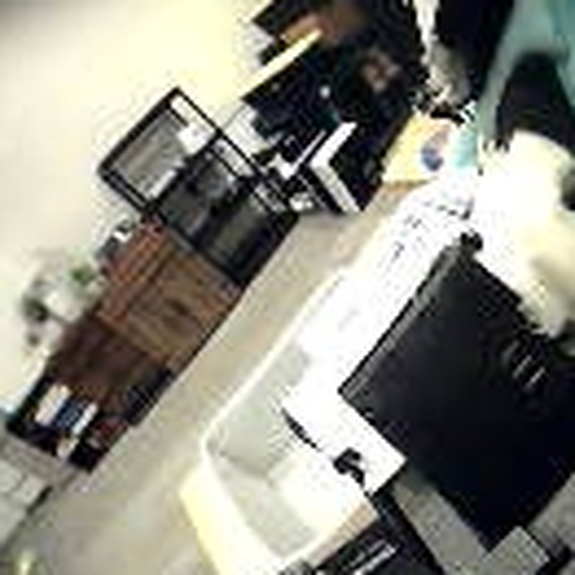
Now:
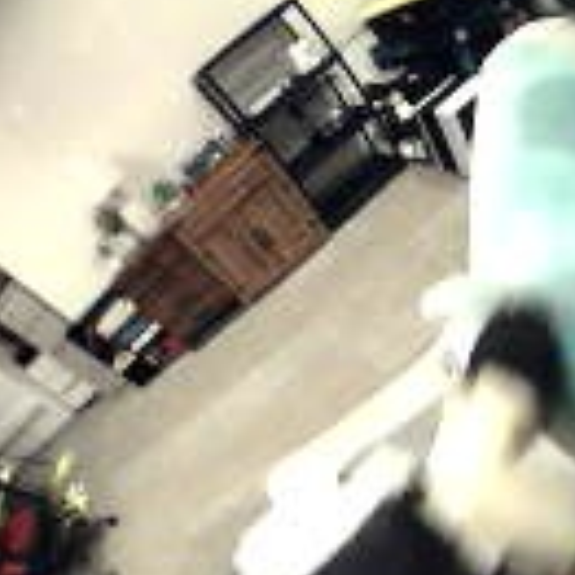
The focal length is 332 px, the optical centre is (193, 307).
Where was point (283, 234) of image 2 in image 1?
[197, 301]
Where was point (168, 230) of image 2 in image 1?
[90, 312]
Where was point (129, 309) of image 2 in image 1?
[64, 393]
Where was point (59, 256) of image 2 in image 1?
out of view
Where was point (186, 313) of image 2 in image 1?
[119, 390]
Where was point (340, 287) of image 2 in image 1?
[256, 337]
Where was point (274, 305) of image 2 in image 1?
[200, 369]
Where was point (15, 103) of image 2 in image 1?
out of view
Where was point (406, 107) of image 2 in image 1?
[287, 166]
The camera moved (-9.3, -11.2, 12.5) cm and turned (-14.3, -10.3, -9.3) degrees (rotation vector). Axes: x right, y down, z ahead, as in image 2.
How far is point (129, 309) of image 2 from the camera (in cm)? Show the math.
Match in image 1: (64, 393)
Lens distortion: too large to triangulate
Depth: about 247.2 cm
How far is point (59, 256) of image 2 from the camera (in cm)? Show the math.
Match in image 1: out of view, so can't triangulate
Depth: about 250.6 cm
